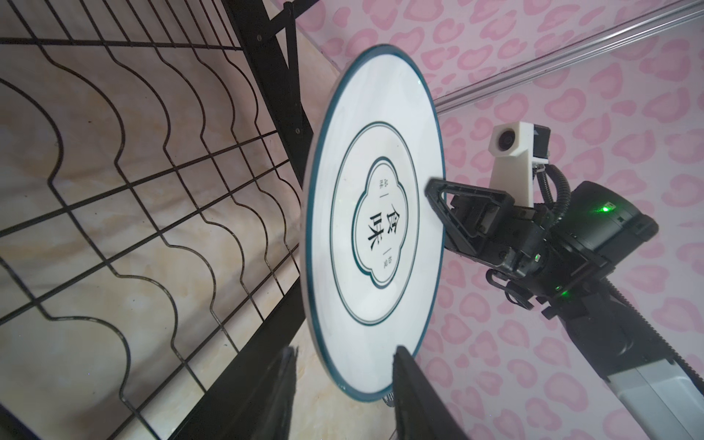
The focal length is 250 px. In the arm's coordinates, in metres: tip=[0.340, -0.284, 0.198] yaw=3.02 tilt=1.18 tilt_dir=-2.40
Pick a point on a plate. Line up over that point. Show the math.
Plate: at (375, 233)
Where the gripper would land: (316, 354)
Error right in the image ~ 0.056 m
Error up in the image ~ 0.060 m
Image right, in the arm's axes = (cos(yaw), sin(yaw)) = (cos(3.02), sin(3.02)) = (-0.993, 0.121)
Image up, in the arm's axes = (-sin(yaw), cos(yaw)) = (-0.121, -0.993)
Move = error right * image right + error up * image up = 0.056 * (-0.993, 0.121) + 0.060 * (-0.121, -0.993) = (-0.063, -0.053) m
Target = tip + move = (0.340, -0.284) + (-0.063, -0.053) = (0.277, -0.337) m
Distance to move = sqrt((-0.063)**2 + (-0.053)**2) = 0.082 m
Lined up to begin with (within 0.02 m)? 0.082 >= 0.02, so no
